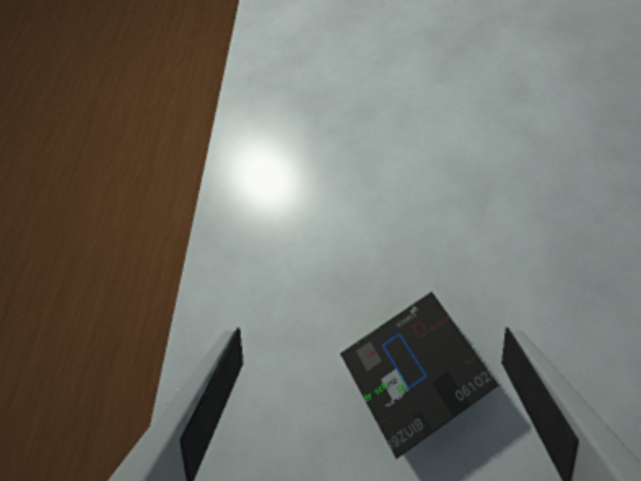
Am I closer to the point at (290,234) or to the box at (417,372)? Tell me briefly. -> The box.
